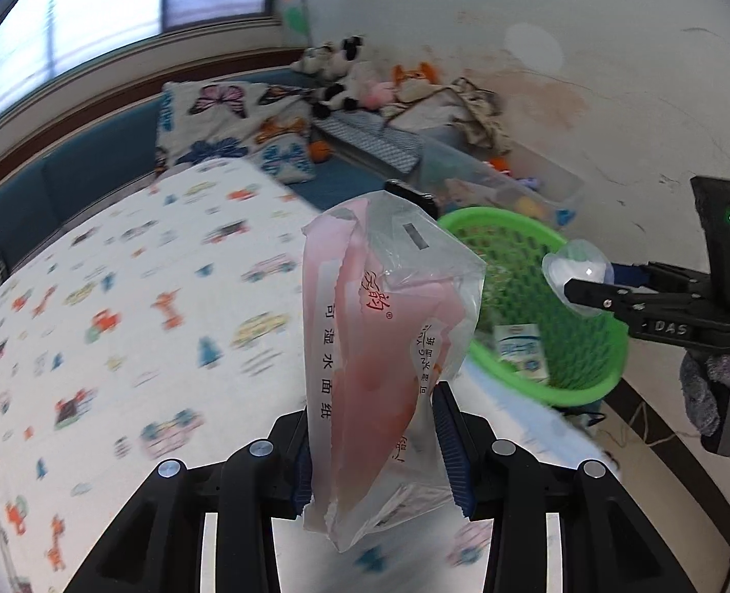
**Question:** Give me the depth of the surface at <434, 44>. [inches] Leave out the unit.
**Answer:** 33

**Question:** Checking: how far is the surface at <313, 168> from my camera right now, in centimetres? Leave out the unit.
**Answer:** 110

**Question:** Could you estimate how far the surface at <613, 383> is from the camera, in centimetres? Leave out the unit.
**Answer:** 23

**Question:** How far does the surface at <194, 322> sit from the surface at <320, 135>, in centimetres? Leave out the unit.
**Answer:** 114

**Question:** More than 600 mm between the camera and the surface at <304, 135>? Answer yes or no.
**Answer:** yes

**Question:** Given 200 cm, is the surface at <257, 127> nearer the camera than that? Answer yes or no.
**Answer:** yes

